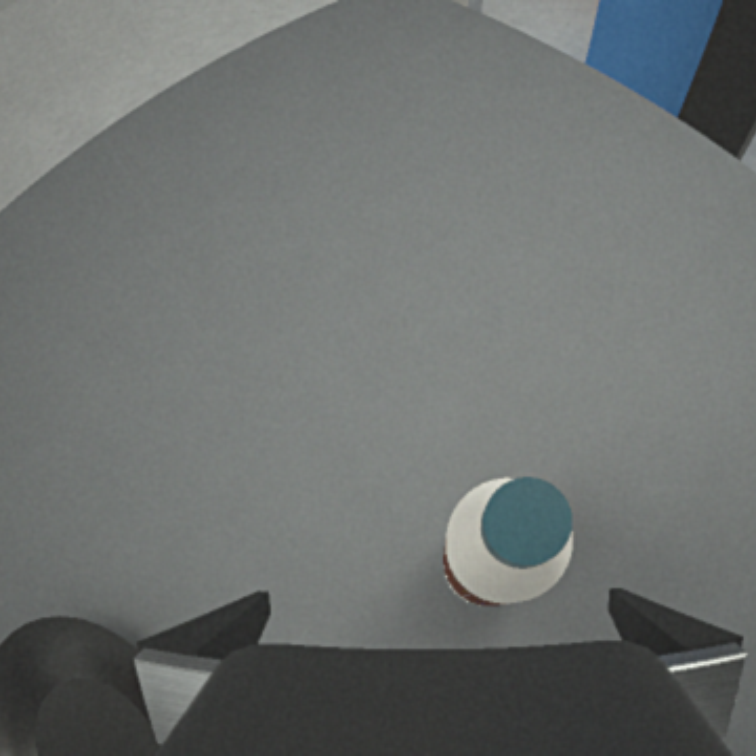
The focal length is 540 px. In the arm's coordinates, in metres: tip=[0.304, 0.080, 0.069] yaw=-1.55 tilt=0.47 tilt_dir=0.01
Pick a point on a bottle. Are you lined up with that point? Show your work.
Bottle: pixel (513, 536)
Going straight down, the gripper lands at: (437, 610)
Gap right in the image: about 0.024 m
Gap up in the image: about 0.022 m
Image right, in the arm's axes = (cos(yaw), sin(yaw)) = (cos(-1.55), sin(-1.55)) = (0.021, -1.000)
Image up, in the arm's axes = (-sin(yaw), cos(yaw)) = (1.000, 0.021)
Move = gap right * image right + gap up * image up = 0.024 * (0.021, -1.000) + 0.022 * (1.000, 0.021) = (0.023, -0.024) m
Target = tip + move = (0.304, 0.080) + (0.023, -0.024) = (0.327, 0.056) m
Distance to move = sqrt(0.023^2 + (-0.024)^2) = 0.033 m
Lined up (within 0.02 m)? 0.033 >= 0.02, so no
